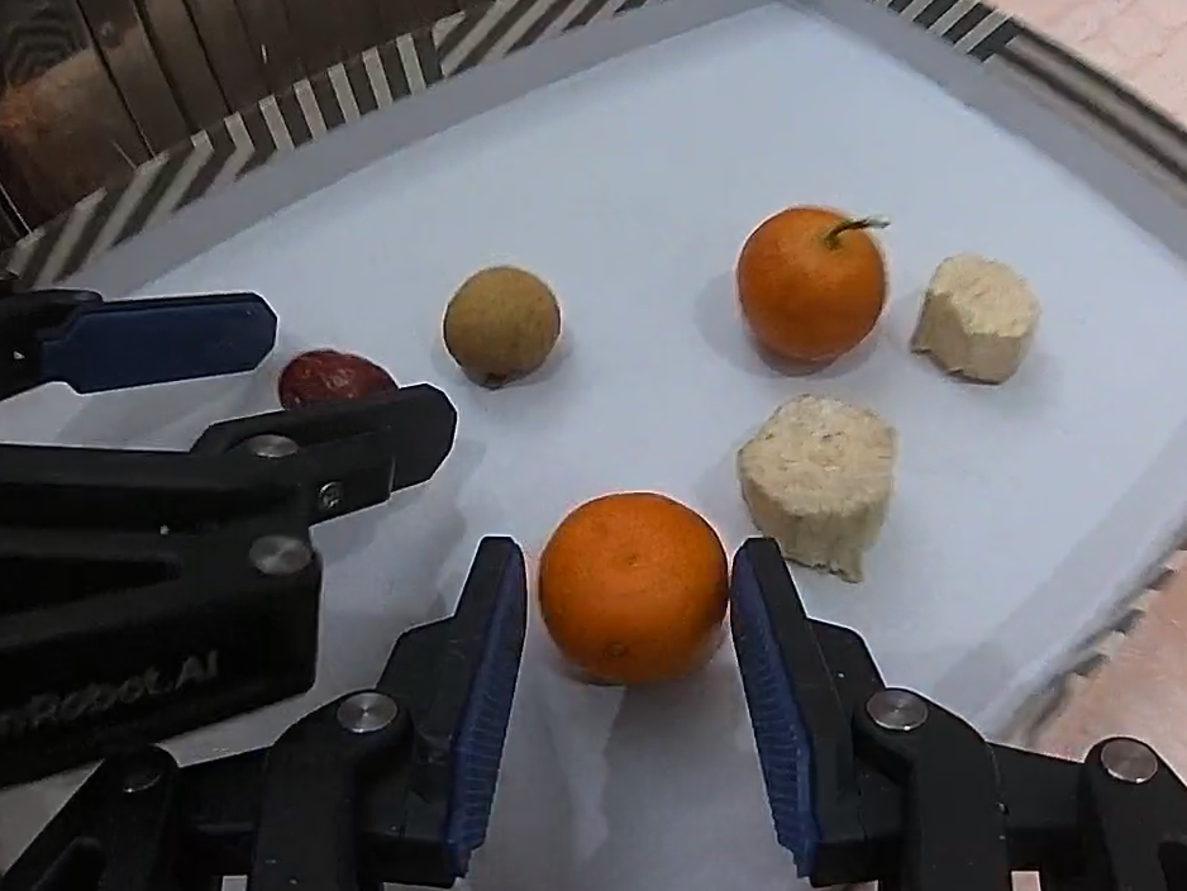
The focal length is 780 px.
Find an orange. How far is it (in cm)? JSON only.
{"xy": [633, 572], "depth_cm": 11.3}
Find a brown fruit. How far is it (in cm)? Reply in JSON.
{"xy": [499, 327], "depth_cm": 16.0}
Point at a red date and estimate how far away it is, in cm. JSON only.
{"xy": [316, 377], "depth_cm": 15.6}
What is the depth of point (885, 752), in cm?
7.1
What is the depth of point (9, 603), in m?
0.06
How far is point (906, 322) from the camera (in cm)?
17.4
